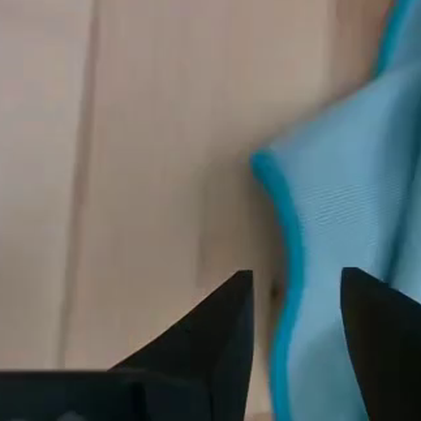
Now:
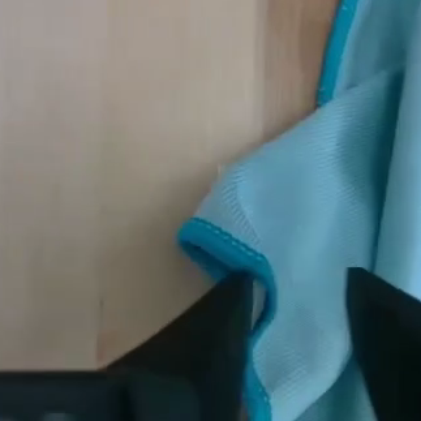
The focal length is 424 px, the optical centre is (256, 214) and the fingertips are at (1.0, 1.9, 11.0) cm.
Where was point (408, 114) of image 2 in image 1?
out of view
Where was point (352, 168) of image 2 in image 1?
[393, 133]
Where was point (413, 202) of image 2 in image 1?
out of view
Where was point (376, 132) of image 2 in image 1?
[416, 106]
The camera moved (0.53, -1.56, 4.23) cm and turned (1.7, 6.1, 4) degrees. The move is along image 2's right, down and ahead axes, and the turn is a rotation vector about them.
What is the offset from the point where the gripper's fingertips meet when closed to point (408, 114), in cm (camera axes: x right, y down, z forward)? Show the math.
In image 1: out of view, so can't triangulate
Depth: about 15.4 cm
Right of the camera = (x - centre x) * depth / focal length = (408 - 256) * 15.4 / 424 = 5.5 cm
Down from the camera = (y - centre y) * depth / focal length = (114 - 214) * 15.4 / 424 = -3.6 cm
From the fingertips = (right, down, depth) - fingertips = (5.5, -3.6, 15.4) - (1.0, 1.9, 11.0) = (4.5, -5.5, 4.4) cm
Is that point where the fingertips would close? no
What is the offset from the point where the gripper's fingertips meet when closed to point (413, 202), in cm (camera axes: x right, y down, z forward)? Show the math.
In image 1: out of view, so can't triangulate
Depth: about 15.0 cm
Right of the camera = (x - centre x) * depth / focal length = (413 - 256) * 15.0 / 424 = 5.6 cm
Down from the camera = (y - centre y) * depth / focal length = (202 - 214) * 15.0 / 424 = -0.4 cm
From the fingertips = (right, down, depth) - fingertips = (5.6, -0.4, 15.0) - (1.0, 1.9, 11.0) = (4.6, -2.3, 4.0) cm
Is that point where the fingertips would close? no
